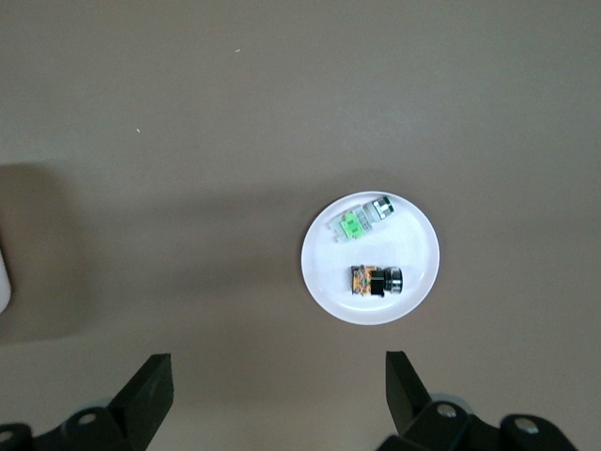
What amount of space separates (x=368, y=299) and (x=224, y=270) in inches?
8.09

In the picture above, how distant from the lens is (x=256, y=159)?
0.482 meters

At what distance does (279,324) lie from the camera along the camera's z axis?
52.3 centimetres

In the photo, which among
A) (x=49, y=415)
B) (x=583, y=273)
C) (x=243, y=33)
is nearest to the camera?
(x=243, y=33)

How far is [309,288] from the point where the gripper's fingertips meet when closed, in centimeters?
33.2

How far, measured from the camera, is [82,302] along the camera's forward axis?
0.525 m

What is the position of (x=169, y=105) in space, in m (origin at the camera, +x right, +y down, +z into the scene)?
(-0.174, -0.158, 0.472)

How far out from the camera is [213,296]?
0.518 m

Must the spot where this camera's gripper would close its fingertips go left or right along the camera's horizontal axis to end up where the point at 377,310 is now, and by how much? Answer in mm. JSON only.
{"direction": "right", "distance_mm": 115}

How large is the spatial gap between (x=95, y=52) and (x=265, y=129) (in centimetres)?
23.9

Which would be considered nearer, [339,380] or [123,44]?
[123,44]

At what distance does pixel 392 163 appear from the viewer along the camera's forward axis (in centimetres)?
47.8

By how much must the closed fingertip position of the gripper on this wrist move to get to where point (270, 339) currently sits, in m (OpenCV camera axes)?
(-0.035, 0.104, 0.364)

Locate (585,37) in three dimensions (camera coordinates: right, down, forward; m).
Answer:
(0.347, -0.233, 0.443)

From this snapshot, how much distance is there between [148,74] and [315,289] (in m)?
0.357

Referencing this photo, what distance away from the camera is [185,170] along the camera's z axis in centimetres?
48.7

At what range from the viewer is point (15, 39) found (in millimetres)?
462

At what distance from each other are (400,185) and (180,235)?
30.7 centimetres

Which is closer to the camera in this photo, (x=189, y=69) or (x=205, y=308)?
(x=189, y=69)

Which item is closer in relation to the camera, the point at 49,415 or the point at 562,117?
the point at 562,117

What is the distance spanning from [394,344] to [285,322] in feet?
0.527

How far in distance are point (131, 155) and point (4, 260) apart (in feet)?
0.814

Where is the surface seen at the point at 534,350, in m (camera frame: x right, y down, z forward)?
(0.335, 0.179, 0.519)

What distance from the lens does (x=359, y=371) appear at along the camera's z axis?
1.748 feet

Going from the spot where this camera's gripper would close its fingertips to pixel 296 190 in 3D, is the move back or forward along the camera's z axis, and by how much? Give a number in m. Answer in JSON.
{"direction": "forward", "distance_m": 0.324}

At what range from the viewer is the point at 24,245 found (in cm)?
51.2

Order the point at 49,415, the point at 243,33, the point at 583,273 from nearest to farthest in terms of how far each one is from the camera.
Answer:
the point at 243,33 → the point at 583,273 → the point at 49,415
